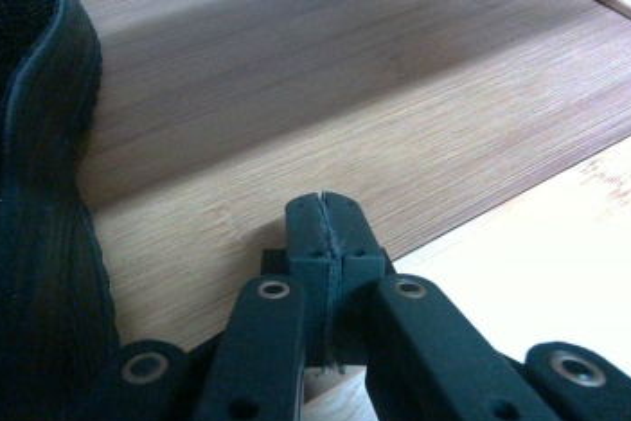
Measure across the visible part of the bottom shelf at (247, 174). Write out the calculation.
Physical span ≈ 16.3 cm
Endpoints: (79, 174), (556, 174)
Span in pixels = 556 − 79 = 477 px
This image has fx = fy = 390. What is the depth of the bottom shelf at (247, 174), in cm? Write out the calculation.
Distance = focal length × physical span / span in pixels = 390 × 16.3 / 477 = 13.3 cm
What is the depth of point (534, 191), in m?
0.128
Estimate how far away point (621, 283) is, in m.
0.112
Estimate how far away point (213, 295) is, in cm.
11.0
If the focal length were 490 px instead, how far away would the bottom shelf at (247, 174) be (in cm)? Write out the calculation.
Distance = focal length × physical span / span in pixels = 490 × 16.3 / 477 = 16.7 cm
